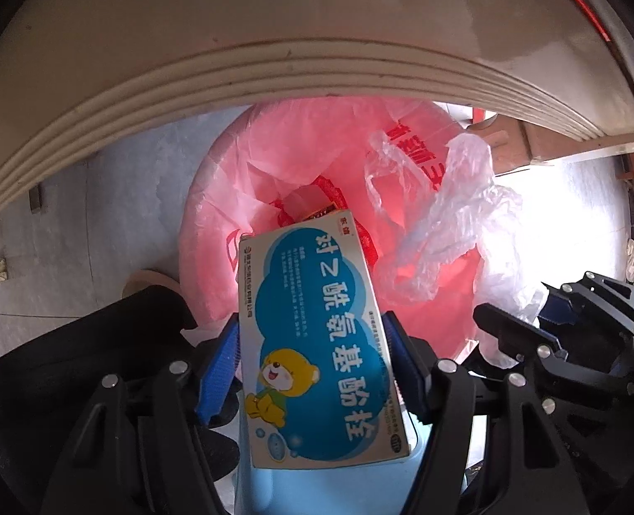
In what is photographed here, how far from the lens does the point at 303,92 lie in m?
0.09

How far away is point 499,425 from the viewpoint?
1.90 inches

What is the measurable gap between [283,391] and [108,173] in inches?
22.75

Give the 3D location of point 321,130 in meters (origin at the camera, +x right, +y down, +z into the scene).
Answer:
(0.005, -0.123, 0.227)

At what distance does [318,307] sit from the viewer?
0.315ft

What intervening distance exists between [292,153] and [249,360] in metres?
0.22

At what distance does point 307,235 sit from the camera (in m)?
0.11

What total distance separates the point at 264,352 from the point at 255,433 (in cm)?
3.3

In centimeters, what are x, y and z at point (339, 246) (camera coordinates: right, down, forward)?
(1.0, -0.5, 10.7)

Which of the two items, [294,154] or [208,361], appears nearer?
[208,361]

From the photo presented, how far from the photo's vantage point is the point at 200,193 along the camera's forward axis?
6.81 inches

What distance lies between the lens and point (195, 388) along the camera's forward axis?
65 mm

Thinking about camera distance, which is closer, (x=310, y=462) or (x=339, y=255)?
(x=310, y=462)

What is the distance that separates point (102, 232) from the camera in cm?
39.9

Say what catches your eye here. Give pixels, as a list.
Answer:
- clear bag [449, 232]
- pink bag [299, 161]

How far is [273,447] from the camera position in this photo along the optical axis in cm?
7.2

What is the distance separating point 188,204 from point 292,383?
150mm
